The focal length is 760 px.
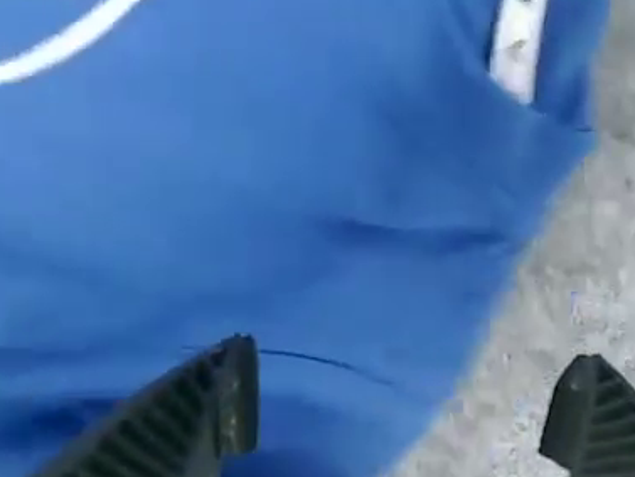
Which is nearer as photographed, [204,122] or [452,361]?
[204,122]

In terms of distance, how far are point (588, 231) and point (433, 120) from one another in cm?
5.4

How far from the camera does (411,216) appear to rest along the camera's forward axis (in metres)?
0.19

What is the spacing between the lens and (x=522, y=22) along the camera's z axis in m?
0.18

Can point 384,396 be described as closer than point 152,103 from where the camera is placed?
No

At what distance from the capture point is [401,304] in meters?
0.20

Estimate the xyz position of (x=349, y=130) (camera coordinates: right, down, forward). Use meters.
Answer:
(0.008, -0.026, 0.181)

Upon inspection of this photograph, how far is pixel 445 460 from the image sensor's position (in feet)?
0.69

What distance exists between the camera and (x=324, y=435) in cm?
20.1

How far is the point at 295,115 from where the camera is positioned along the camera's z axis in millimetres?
178

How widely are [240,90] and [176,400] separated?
0.09 m

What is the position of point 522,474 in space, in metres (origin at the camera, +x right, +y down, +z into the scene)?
(0.059, 0.067, 0.217)

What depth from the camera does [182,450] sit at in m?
0.10

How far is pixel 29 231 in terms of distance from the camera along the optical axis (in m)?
0.17

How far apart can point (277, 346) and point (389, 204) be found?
0.150 ft

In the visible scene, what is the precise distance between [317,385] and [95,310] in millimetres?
59

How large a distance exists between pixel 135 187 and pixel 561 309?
11.7 centimetres

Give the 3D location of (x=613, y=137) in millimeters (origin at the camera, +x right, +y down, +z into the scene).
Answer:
(76, -26, 196)

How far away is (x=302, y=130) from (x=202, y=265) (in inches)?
1.58

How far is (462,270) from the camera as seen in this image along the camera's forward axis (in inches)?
7.74

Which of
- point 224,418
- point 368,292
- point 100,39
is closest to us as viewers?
point 224,418

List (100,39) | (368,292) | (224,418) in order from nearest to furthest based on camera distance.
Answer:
1. (224,418)
2. (100,39)
3. (368,292)

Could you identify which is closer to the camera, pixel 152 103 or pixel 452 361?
pixel 152 103
